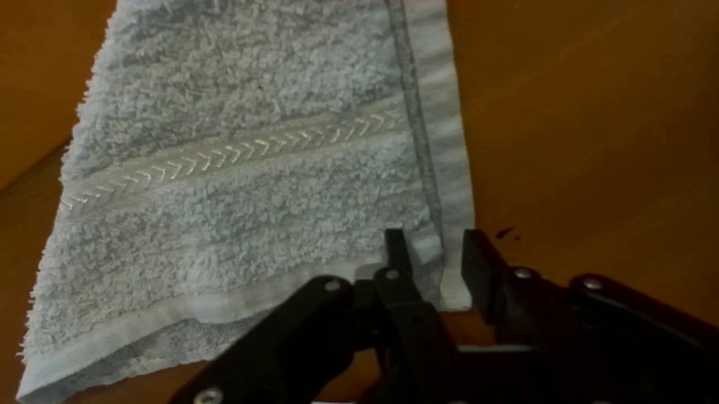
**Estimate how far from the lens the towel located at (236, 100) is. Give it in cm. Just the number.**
15.0

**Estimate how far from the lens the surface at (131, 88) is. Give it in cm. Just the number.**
14.4

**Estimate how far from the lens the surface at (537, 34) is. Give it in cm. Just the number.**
15.2

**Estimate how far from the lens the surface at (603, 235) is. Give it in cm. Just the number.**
18.5

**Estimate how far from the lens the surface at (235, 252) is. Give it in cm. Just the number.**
17.2

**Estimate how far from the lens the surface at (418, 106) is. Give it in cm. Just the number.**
15.9

